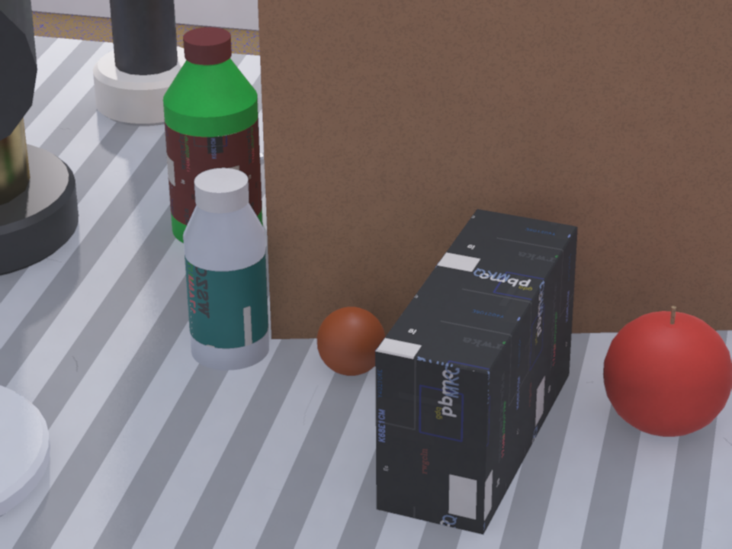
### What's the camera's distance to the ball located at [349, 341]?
1.035 m.

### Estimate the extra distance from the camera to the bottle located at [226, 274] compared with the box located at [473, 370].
0.149 m.

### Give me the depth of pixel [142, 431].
1.014 m.

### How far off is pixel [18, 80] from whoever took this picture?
1.106 m.

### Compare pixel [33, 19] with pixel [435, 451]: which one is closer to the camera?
Pixel [435, 451].

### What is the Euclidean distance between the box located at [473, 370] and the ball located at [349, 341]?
0.163 m.

